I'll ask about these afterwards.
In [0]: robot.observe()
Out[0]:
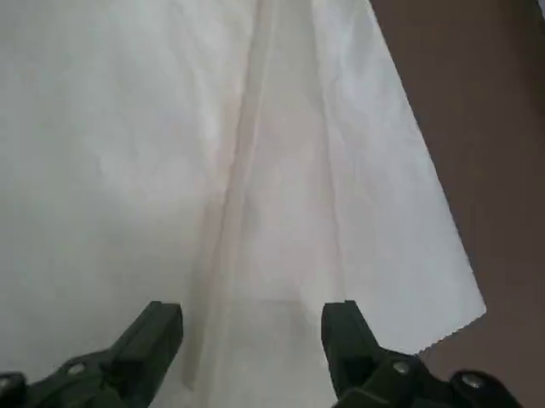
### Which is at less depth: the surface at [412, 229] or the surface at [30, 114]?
the surface at [30, 114]

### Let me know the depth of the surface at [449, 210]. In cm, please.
27.5 centimeters

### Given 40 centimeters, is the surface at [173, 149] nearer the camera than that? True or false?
true

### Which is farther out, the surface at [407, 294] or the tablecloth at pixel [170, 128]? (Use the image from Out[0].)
the surface at [407, 294]

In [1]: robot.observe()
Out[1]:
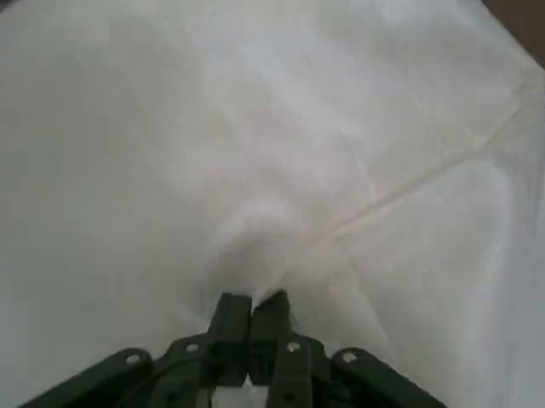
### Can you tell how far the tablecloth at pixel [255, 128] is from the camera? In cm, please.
19.0 centimeters

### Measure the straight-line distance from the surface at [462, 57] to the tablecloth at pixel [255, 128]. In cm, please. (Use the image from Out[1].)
12.0 centimeters

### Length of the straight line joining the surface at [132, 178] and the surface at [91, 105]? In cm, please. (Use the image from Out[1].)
5.1 centimeters

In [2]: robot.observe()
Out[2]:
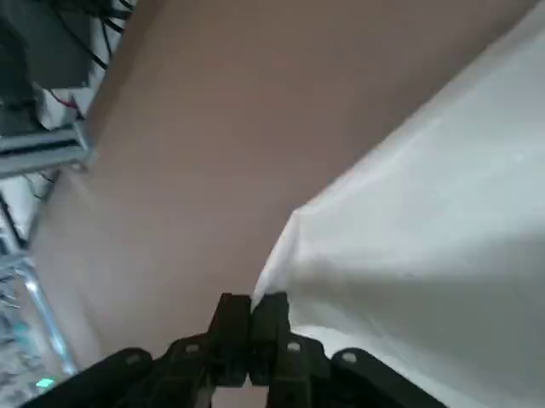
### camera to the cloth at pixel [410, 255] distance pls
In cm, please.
14.6 centimeters

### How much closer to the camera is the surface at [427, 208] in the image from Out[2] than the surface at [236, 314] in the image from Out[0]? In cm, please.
9.8 centimeters

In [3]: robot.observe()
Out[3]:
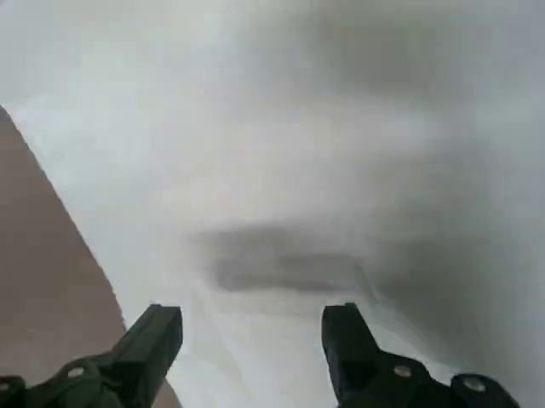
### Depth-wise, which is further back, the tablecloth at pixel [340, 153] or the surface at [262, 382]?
the surface at [262, 382]

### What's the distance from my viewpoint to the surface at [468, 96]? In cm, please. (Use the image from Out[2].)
11.9 centimeters

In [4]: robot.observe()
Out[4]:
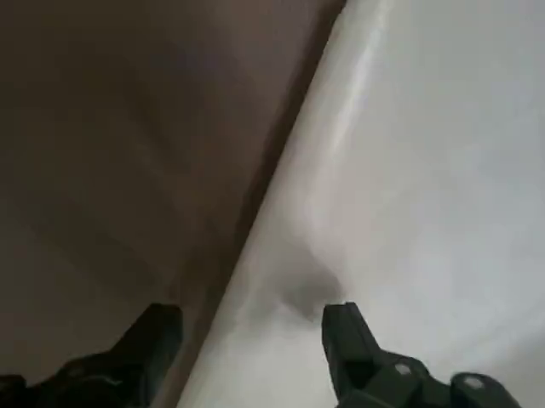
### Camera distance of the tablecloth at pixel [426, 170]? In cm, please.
14.1 centimeters

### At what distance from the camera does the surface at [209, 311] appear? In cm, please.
16.2 centimeters

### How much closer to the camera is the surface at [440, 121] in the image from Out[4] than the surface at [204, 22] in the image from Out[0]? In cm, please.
9.4 centimeters

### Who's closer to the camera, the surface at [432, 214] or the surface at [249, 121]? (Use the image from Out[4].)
the surface at [249, 121]

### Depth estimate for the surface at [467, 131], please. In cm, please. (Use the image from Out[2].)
12.1 centimeters

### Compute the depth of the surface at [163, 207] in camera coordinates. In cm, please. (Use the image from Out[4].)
13.7 centimeters

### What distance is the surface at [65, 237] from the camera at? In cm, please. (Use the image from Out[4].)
13.6 centimeters

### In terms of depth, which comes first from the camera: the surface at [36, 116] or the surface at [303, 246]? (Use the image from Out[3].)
the surface at [303, 246]

